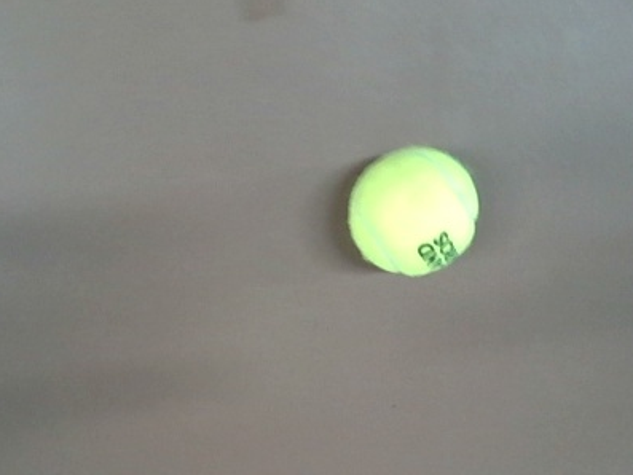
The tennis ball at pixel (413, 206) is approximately 68 millimeters in width.
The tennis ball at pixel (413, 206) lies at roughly 322 millimeters from the camera.
